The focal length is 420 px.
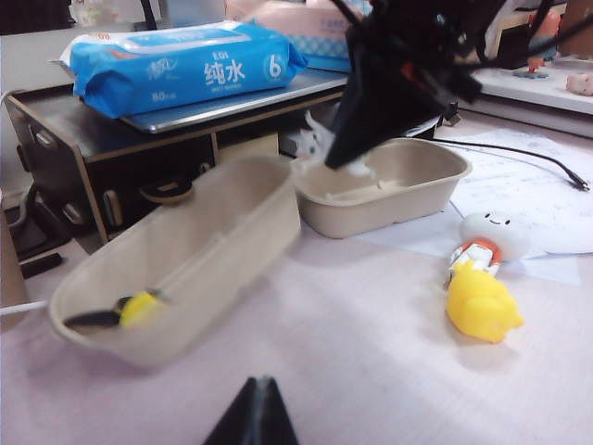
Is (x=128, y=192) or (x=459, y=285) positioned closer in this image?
(x=459, y=285)

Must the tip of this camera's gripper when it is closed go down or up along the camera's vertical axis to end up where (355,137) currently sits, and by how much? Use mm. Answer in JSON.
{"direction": "up", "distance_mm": 92}

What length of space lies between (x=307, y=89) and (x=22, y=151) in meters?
0.29

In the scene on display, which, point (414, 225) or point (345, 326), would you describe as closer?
point (345, 326)

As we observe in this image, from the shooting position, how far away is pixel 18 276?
0.31 meters

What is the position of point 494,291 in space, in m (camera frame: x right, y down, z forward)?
(0.124, 0.045, 0.277)

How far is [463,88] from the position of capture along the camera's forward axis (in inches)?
8.59

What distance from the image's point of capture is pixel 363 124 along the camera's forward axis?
0.26m

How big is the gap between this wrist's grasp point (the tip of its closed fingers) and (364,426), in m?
0.17

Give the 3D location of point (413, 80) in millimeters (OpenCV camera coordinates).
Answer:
(58, -77, 226)

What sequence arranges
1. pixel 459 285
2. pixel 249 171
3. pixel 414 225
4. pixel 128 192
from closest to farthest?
pixel 459 285 → pixel 128 192 → pixel 249 171 → pixel 414 225

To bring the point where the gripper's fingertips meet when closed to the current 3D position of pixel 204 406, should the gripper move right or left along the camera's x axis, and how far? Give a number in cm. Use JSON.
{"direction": "left", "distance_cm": 4.9}

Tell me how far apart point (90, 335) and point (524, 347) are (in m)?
0.27

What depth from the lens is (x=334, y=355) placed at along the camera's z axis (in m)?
0.28

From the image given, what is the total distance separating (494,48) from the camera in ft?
2.30

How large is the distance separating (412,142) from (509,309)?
25.2 centimetres

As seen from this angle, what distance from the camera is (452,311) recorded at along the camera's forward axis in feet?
0.97

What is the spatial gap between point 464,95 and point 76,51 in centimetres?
31.5

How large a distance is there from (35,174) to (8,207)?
69 millimetres

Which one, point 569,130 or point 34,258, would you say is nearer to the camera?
point 34,258

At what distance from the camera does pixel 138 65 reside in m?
0.32

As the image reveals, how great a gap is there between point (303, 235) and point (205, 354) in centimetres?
15.5

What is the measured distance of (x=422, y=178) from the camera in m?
0.47

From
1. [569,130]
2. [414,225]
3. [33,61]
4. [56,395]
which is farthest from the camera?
[569,130]

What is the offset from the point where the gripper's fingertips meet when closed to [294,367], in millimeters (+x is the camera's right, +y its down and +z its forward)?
(3, 55, 176)

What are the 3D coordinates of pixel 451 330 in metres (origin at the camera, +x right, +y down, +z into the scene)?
(0.103, 0.075, 0.295)

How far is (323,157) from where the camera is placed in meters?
0.29
